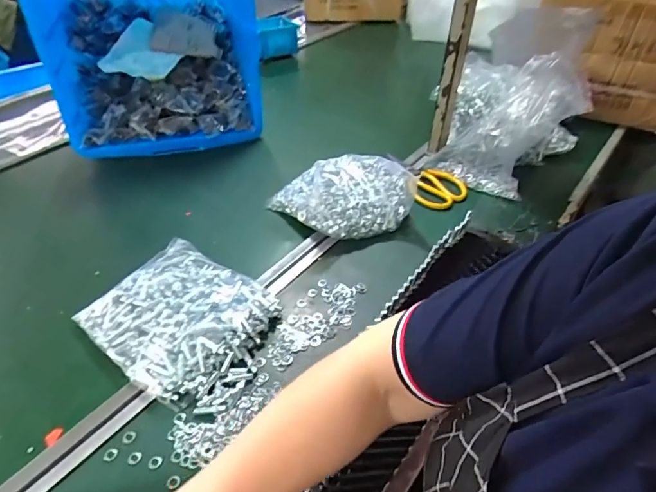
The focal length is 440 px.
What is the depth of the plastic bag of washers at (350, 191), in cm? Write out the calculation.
Edges: (269, 199), (410, 209)
Physical size ~ 24.7 cm
Apparent size = sqrt((410 - 269)**2 + (209 - 199)**2) = 141 px
Distance = focal length * physical size / apparent size = 440 * 24.7 / 141 = 77.1 cm
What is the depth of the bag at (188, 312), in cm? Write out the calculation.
Edges: (126, 377), (239, 272)
Physical size ~ 20.6 cm
Apparent size = sqrt((239 - 126)**2 + (377 - 272)**2) = 154 px
Distance = focal length * physical size / apparent size = 440 * 20.6 / 154 = 58.9 cm
